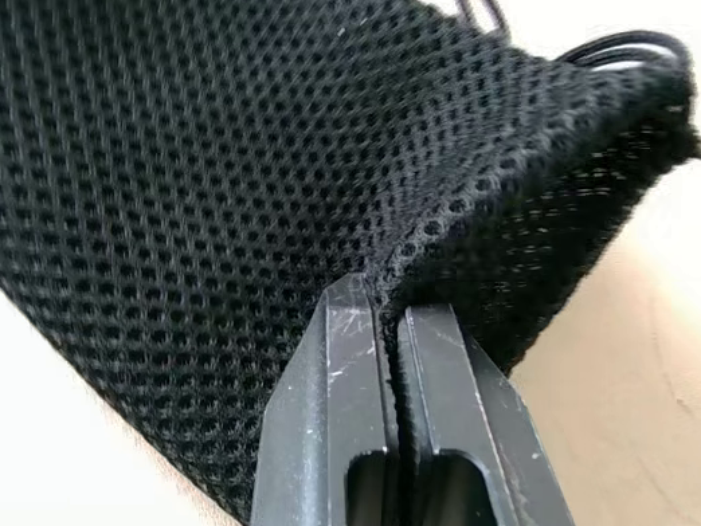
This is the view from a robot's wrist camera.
Looking at this photo, what's the depth of pixel (400,254)? 76 mm
Looking at this photo, what's the depth of pixel (151,254)? 99 mm
Looking at this photo, what's the depth of pixel (637,200)? 94 mm
Looking at this photo, what's the depth of pixel (12,156)? 99 mm
Looking at this photo, what's the depth of pixel (374,129)? 113 mm
Looking at this photo, what's the depth of pixel (4,98)? 100 mm
